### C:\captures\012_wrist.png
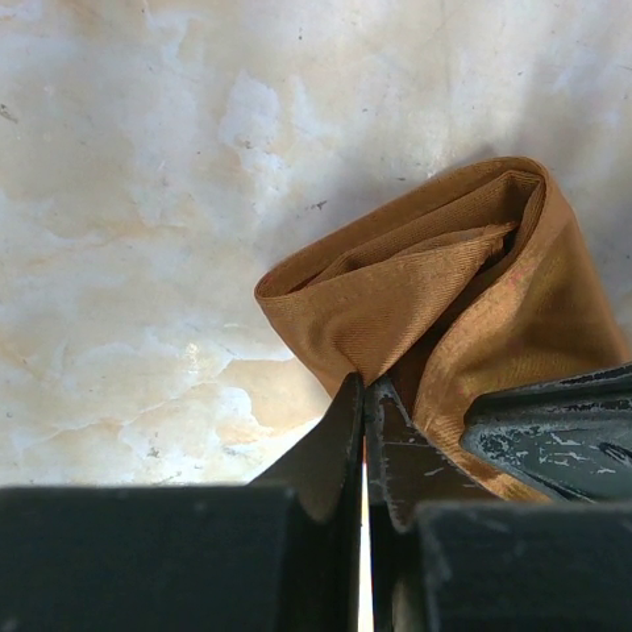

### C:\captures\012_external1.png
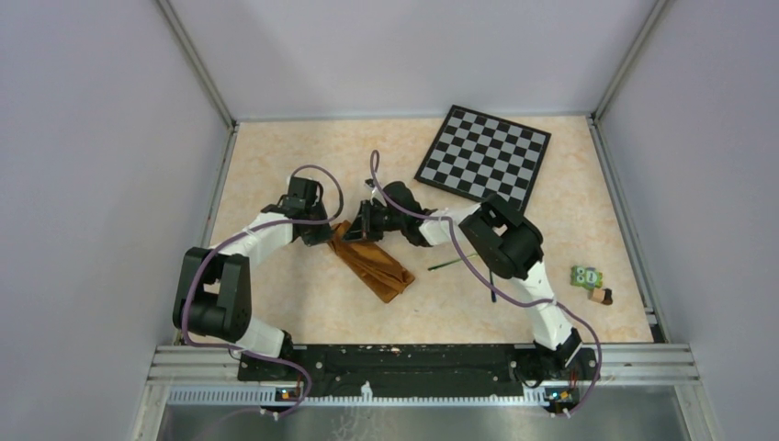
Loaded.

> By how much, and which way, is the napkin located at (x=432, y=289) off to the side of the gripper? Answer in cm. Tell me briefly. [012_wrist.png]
1.6cm to the right, approximately.
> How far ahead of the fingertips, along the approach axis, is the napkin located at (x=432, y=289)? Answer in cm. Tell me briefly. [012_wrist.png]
I'd say 1.3cm.
